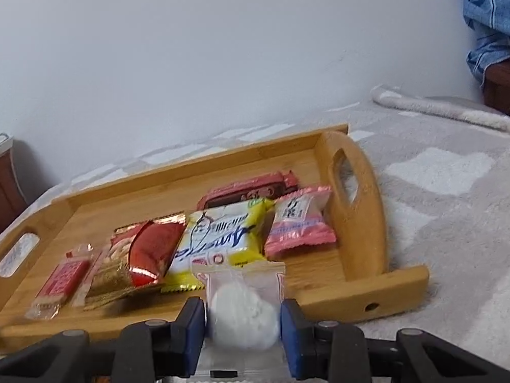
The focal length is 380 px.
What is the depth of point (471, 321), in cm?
17.5
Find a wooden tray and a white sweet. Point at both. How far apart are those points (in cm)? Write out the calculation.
Wooden tray: at (347, 267), depth ≈ 22.3 cm
White sweet: at (242, 320), depth ≈ 13.1 cm
Gap across the image ≈ 6.4 cm
Depth gap = 22.3 − 13.1 = 9.2 cm
Straight-line distance = √(gap across the image² + depth gap²) = √(6.4² + 9.2²) = 11.2 cm
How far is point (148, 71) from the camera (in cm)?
66.3
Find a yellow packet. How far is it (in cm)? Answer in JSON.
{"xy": [220, 235], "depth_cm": 26.8}
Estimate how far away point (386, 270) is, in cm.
19.4
